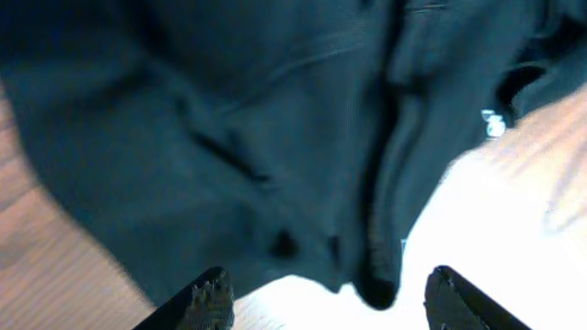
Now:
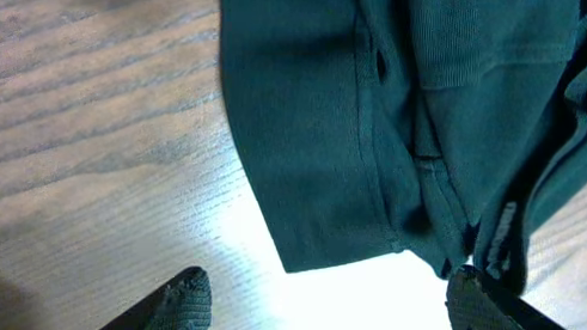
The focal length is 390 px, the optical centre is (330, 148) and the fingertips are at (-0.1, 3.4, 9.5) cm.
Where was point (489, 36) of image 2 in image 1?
[258, 43]
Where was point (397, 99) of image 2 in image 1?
[212, 125]
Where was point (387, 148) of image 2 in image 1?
[222, 177]
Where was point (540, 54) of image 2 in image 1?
[328, 47]
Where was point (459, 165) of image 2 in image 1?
[287, 180]
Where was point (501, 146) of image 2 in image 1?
[325, 150]
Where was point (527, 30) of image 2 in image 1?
[302, 26]
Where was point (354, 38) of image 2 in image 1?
[144, 76]
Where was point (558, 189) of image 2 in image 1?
[418, 177]
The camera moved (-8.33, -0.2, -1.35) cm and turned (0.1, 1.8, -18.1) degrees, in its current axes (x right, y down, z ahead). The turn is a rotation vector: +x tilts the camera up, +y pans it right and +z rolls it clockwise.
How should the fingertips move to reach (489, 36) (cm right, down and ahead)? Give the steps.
In image 1: (258, 43)
Lens distortion: small
Without the rotation = (258, 43) rotated by (-0.1, -1.8, 18.1) degrees = (282, 24)
Shift in x = 282 − 489 = -207 px
Pixels from centre = 282 − 330 = -48 px
Depth = (focal length × move right − pixels from centre × move ahead) / shift = (390 × (-8.33) − (-48) × (-1.35)) / (-207) = (-3248.7 − 64.8) / (-207) = -3313.5 / (-207) = 16.0 cm
Right of the camera = (x − centre x) × depth / focal length = (489 − 330) × 16.0 / 390 = 6.5 cm
Down from the camera = (y − centre y) × depth / focal length = (36 − 148) × 16.0 / 390 = -4.6 cm
Offset = (right, down, depth) − fingertips = (6.5, -4.6, 16.0) − (-0.1, 3.4, 9.5) = (6.6, -8.0, 6.5) cm
Between the fingers? no
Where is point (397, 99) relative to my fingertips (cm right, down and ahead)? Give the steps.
In image 1: (212, 125)
Lens distortion: small
Without the rotation = (212, 125) rotated by (-0.1, -1.8, 18.1) degrees = (212, 88)
Shift in x = 212 − 397 = -185 px
Pixels from centre = 212 − 330 = -118 px
Depth = (focal length × move right − pixels from centre × move ahead) / shift = (390 × (-8.33) − (-118) × (-1.35)) / (-185) = (-3248.7 − 159.3) / (-185) = -3408 / (-185) = 18.4 cm
Right of the camera = (x − centre x) × depth / focal length = (397 − 330) × 18.4 / 390 = 3.2 cm
Down from the camera = (y − centre y) × depth / focal length = (99 − 148) × 18.4 / 390 = -2.3 cm
Offset = (right, down, depth) − fingertips = (3.2, -2.3, 18.4) − (-0.1, 3.4, 9.5) = (3.3, -5.7, 8.9) cm
Between the fingers? no
